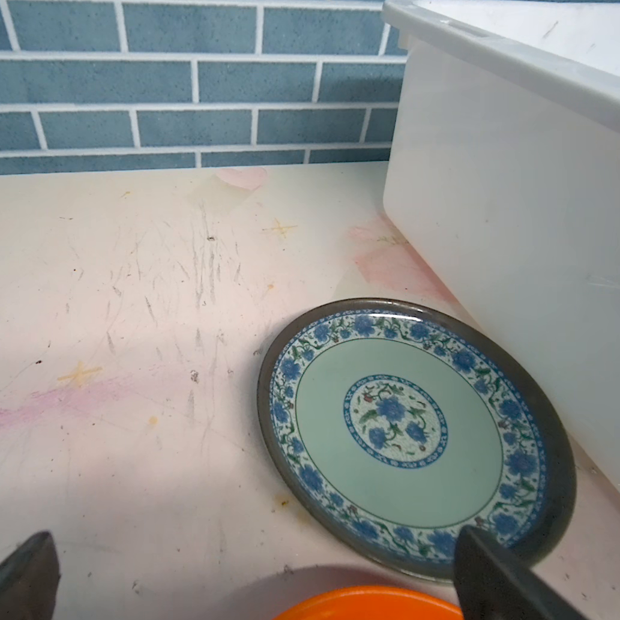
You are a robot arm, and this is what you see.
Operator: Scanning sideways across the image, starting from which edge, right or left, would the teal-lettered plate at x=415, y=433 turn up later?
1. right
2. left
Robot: 2
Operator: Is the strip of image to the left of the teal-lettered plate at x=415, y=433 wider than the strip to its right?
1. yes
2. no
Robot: 1
